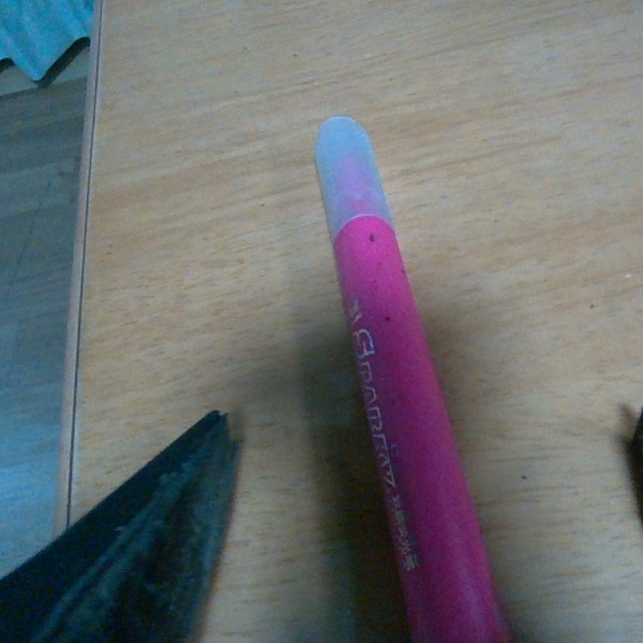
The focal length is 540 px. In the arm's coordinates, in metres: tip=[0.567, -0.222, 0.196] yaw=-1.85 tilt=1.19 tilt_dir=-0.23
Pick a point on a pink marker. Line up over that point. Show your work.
Pink marker: at (394, 401)
Where the gripper would land: (420, 441)
Offset right in the image ≈ -0.004 m
Offset up in the image ≈ 0.006 m
Image right, in the arm's axes = (cos(yaw), sin(yaw)) = (cos(-1.85), sin(-1.85)) = (-0.276, -0.961)
Image up, in the arm's axes = (-sin(yaw), cos(yaw)) = (0.961, -0.276)
Move = offset right × image right + offset up × image up = -0.004 × (-0.276, -0.961) + 0.006 × (0.961, -0.276) = (0.007, 0.002) m
New position = tip + move = (0.567, -0.222) + (0.007, 0.002) = (0.574, -0.220) m
Length of the move = √(0.007² + 0.002²) = 0.007 m
Lined up already (within 0.02 m)? 0.007 < 0.02, so yes
